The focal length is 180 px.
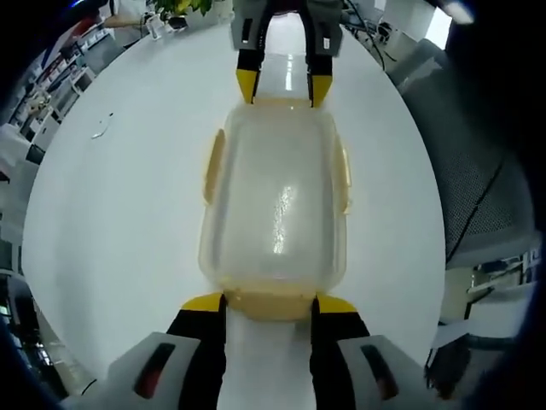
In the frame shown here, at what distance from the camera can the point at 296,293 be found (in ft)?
0.354

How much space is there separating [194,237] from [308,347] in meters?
0.151

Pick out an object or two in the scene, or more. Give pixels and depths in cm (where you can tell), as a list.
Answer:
- mesh chair [482,162]
- white counter [120,196]: 17.4 cm
- container [275,205]

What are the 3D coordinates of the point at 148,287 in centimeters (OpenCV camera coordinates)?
(-12.7, 8.0, 14.5)

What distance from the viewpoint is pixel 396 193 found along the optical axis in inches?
6.89

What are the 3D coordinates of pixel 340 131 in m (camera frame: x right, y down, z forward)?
(0.087, -0.098, 0.198)

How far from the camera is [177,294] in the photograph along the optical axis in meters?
0.145

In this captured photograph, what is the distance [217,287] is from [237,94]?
247 millimetres

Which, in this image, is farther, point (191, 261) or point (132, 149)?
point (132, 149)

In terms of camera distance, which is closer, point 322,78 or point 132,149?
point 322,78

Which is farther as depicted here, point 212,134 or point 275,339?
point 212,134

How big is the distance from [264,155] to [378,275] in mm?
158

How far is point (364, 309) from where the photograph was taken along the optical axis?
140 mm

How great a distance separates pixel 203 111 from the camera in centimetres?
20.9

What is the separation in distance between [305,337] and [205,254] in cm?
12.2

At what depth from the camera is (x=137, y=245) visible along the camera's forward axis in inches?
6.19

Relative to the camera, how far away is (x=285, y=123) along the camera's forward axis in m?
0.154

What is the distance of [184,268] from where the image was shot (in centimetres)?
15.2
